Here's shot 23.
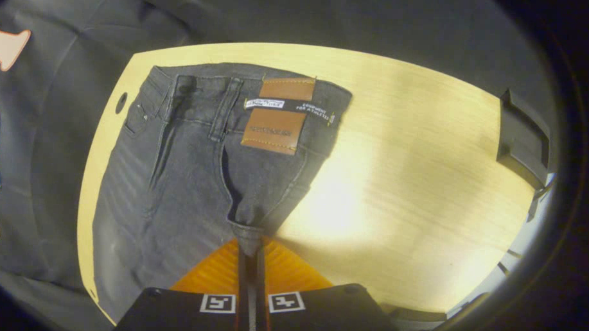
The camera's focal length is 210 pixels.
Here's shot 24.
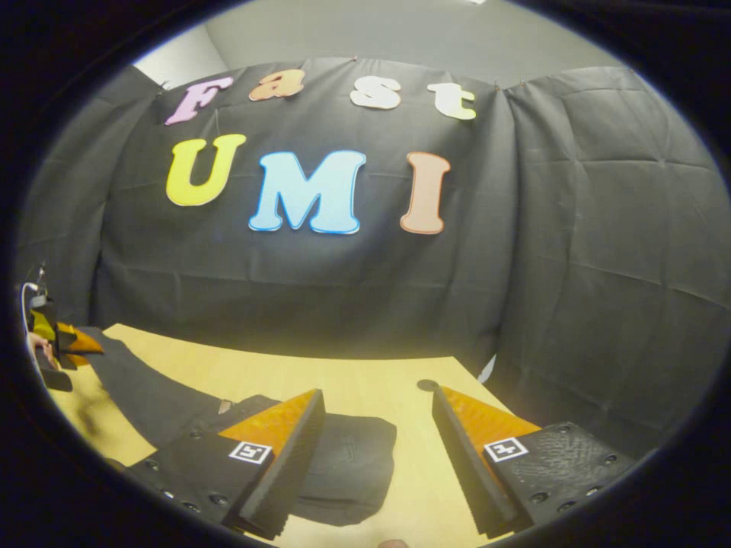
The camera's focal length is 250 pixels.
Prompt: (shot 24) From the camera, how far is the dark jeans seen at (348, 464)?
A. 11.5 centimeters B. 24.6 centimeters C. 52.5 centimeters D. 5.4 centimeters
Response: B. 24.6 centimeters

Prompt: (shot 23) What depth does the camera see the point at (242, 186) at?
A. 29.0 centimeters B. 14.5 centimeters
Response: B. 14.5 centimeters

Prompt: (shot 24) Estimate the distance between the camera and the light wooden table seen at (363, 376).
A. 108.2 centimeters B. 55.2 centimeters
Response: B. 55.2 centimeters

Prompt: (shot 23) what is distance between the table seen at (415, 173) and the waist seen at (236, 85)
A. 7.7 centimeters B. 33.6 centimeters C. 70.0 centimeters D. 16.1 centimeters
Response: D. 16.1 centimeters

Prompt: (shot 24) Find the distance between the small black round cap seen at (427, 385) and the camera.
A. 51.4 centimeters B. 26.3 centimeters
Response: A. 51.4 centimeters

